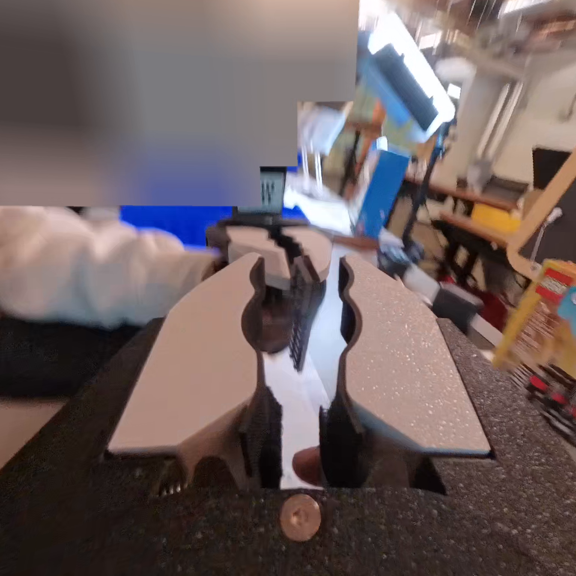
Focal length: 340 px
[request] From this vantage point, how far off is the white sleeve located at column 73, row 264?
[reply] 0.318 m
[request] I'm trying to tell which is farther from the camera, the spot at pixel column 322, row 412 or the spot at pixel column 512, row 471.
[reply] The spot at pixel column 322, row 412
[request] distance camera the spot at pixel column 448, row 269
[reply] 2.652 m
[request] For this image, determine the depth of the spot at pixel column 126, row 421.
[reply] 0.070 m
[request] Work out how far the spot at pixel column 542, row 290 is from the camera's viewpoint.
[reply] 0.362 m
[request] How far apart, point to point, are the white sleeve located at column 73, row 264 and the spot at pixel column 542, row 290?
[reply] 0.471 m
